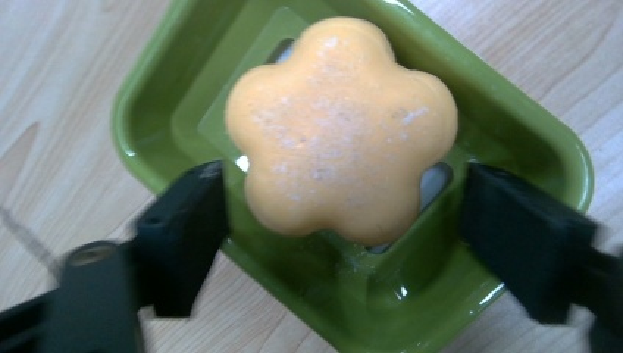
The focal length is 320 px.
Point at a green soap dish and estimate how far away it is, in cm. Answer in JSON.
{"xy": [507, 125], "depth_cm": 9.1}
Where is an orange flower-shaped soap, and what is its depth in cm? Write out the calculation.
Pixel: (341, 121)
Edges: (252, 69), (420, 210)
Span in pixels = √((420 - 252)² + (210 - 69)²) = 219 px
Actual span ≈ 5.6 cm
Distance from the camera = focal length · actual span / span in pixels = 320 · 5.6 / 219 = 8.2 cm
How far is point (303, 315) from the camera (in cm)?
10.1
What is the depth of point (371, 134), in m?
0.083
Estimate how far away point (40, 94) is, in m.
0.152
